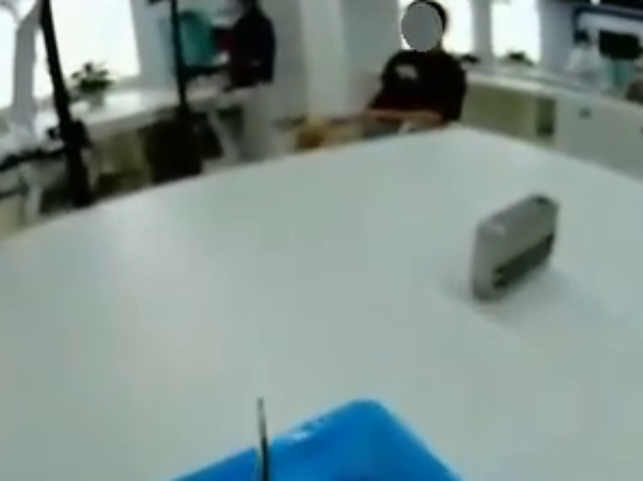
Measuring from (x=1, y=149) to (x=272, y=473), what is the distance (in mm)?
782

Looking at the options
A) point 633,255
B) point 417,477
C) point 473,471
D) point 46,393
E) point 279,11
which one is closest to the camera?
point 417,477

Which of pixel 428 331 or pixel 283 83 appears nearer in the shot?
pixel 428 331

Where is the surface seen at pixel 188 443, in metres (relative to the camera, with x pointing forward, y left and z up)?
(0.240, 0.076, -0.118)

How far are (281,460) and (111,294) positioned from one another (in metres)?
0.29

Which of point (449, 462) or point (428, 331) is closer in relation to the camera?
point (449, 462)

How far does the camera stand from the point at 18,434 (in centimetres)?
23.3

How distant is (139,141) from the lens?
2392 mm

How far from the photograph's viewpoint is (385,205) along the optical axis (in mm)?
585

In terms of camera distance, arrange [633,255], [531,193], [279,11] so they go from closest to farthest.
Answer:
[633,255] → [531,193] → [279,11]

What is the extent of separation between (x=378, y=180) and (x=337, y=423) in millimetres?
527

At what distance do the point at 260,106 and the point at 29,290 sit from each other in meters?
1.98

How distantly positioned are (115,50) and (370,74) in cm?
219.8

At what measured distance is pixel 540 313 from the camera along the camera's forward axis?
1.165 ft

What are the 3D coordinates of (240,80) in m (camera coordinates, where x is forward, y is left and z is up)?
(2.148, 0.379, 0.801)

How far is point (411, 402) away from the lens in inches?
10.67

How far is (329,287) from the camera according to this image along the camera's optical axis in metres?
0.40

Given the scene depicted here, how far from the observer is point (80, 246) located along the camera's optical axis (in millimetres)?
511

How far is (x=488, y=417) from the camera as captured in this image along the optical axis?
256 millimetres

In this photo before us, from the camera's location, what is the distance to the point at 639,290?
0.39 meters

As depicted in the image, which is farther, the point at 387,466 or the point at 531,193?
the point at 531,193

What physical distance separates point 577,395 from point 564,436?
4.3cm

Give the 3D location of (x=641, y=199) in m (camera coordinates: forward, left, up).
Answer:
(0.646, -0.555, 0.089)
